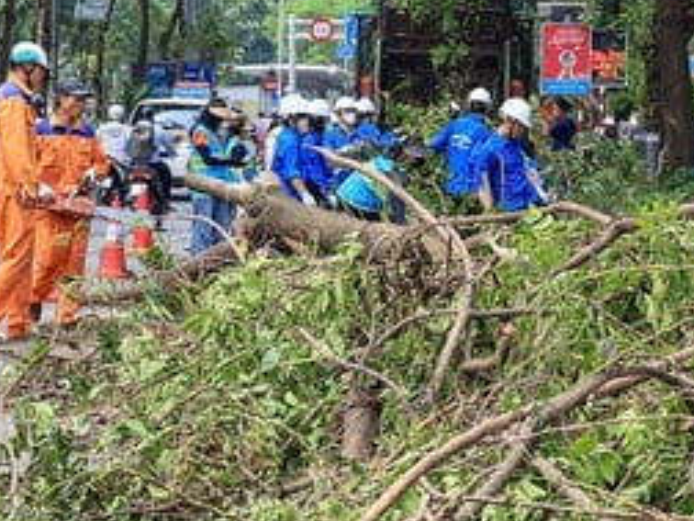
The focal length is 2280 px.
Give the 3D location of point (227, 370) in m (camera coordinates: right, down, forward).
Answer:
(-0.44, 0.41, 8.41)

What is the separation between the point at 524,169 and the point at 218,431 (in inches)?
326

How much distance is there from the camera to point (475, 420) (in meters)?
7.35

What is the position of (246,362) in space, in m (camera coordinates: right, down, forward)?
(-0.37, 0.38, 8.47)

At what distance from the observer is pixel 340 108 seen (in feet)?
65.3

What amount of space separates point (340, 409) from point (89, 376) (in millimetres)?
2095

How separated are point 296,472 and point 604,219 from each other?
5.50 ft

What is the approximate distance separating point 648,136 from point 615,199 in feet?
38.8

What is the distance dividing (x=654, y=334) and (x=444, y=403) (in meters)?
0.81

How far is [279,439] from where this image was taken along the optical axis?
7988 mm

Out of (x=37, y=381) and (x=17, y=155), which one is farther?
(x=17, y=155)

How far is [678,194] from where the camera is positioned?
1889 centimetres

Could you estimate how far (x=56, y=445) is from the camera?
7.93m

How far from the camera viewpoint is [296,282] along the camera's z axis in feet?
30.3

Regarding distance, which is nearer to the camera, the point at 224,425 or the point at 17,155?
the point at 224,425

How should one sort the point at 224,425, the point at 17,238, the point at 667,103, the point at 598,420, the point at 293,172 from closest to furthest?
the point at 598,420, the point at 224,425, the point at 17,238, the point at 293,172, the point at 667,103

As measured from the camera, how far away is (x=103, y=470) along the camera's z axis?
302 inches

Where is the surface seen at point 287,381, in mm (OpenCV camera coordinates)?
(-216, 443, 8347)

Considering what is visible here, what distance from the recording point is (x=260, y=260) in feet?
32.2

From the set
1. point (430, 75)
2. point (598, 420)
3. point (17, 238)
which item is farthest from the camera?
point (430, 75)

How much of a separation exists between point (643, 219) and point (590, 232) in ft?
2.50

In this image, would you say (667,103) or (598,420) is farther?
(667,103)

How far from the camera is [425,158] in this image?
17.5 m
